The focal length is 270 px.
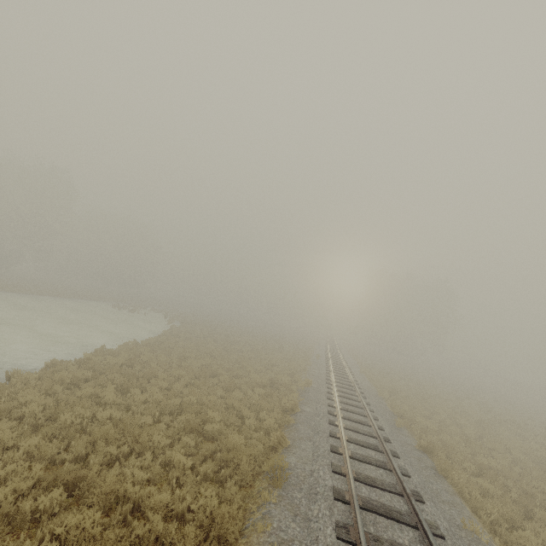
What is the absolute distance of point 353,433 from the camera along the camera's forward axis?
1102cm

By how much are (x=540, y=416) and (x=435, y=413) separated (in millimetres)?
16761

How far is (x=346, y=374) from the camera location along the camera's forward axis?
942 inches

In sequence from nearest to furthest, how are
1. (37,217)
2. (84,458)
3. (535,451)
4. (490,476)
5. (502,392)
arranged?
(84,458) < (490,476) < (535,451) < (502,392) < (37,217)

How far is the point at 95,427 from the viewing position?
7855 mm

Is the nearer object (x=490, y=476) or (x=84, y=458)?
(x=84, y=458)

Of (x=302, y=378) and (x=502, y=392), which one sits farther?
(x=502, y=392)

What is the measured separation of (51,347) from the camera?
1591 centimetres

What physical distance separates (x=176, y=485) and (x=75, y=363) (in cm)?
950

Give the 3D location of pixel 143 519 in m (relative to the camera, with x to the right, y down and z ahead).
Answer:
(-2.70, 5.17, 5.71)

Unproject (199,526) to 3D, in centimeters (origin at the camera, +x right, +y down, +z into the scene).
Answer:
(-152, 522, 562)

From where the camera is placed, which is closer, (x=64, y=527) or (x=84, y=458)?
(x=64, y=527)

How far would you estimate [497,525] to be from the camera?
7.99 meters

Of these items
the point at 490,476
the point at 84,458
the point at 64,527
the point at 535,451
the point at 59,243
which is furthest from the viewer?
the point at 59,243

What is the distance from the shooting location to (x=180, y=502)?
6.00 metres

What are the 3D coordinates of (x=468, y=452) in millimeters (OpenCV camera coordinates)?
(9239, 8474, 12883)

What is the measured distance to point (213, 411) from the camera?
36.2 feet

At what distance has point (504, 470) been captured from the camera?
37.2 ft

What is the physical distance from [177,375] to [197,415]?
4.13 meters

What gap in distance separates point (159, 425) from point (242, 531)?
4.35m

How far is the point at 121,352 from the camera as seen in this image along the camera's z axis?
620 inches
